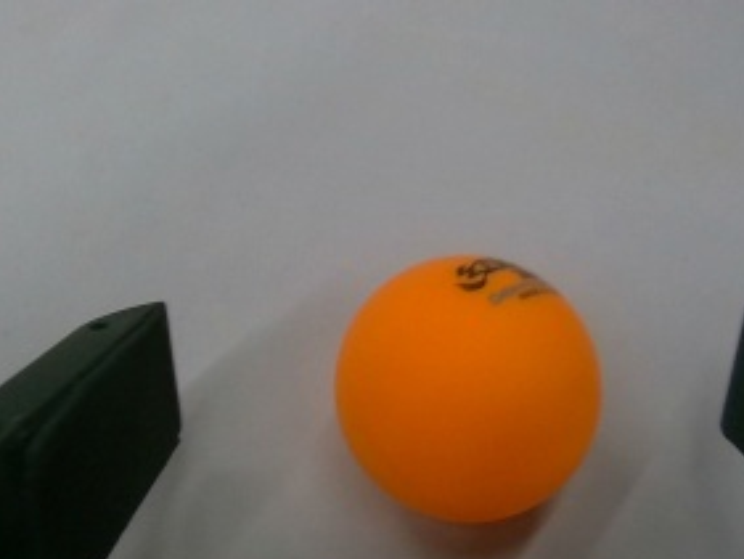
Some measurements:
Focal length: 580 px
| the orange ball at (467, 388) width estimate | 3.8cm |
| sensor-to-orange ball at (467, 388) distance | 7.4cm |
